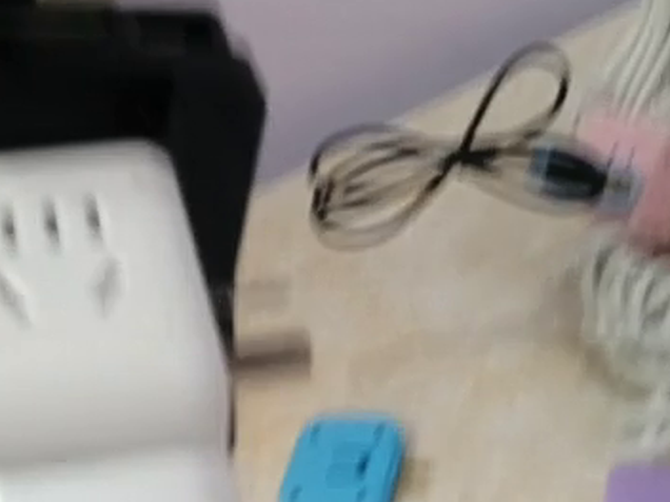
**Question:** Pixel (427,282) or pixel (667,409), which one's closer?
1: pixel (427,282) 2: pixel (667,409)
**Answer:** 2

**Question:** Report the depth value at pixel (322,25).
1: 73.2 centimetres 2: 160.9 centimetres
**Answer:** 1

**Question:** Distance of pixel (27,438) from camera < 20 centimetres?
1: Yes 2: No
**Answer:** 1

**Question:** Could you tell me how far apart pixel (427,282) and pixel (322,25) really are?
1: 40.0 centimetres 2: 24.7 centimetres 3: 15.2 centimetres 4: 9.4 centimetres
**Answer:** 2

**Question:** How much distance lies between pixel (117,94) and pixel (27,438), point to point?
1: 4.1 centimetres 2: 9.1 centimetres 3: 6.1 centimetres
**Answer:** 2

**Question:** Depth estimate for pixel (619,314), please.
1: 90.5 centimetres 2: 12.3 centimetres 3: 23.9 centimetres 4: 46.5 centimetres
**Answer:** 4

